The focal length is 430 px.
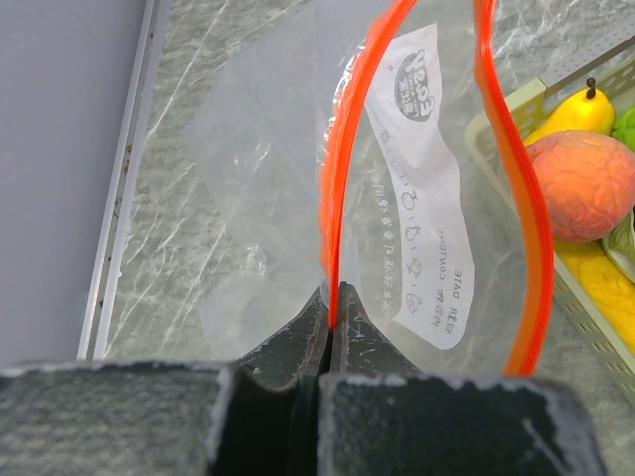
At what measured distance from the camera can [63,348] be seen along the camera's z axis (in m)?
0.435

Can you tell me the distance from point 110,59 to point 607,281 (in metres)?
0.528

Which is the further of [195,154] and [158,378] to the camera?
[195,154]

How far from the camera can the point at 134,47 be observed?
0.528 meters

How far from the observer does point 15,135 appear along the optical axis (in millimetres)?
397

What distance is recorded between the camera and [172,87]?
0.460 m

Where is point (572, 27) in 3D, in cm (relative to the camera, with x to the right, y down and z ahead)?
(22.1, -18.3, 35.3)

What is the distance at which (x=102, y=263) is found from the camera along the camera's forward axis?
450mm

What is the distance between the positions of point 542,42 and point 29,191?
47.2 centimetres

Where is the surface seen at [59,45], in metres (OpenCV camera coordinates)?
(-0.247, -0.186, 0.438)

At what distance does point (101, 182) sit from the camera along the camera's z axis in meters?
0.483

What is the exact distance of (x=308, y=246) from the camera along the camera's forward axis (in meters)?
0.373

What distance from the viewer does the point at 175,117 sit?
0.449 m

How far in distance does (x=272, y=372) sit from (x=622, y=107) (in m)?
0.368

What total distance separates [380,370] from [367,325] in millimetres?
26

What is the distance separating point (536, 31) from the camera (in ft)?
1.187

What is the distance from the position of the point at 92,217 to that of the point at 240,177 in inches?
6.97

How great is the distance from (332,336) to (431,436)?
0.068m

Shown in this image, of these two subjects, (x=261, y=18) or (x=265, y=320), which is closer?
(x=265, y=320)

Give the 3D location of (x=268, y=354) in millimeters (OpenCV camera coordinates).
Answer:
(-9, 23, 85)

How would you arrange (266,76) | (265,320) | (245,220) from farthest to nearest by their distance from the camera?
(266,76) > (245,220) > (265,320)

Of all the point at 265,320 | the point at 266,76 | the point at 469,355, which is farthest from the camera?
the point at 266,76

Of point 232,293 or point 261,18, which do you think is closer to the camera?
point 232,293
